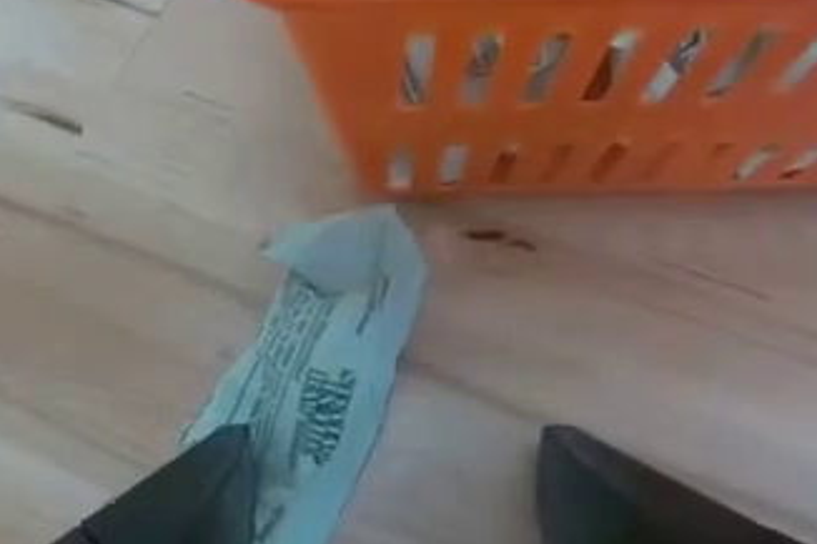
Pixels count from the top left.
1. Determine how far the end effector tips are from the tray at pixel [645, 48]. Use centimeters.
5.8cm
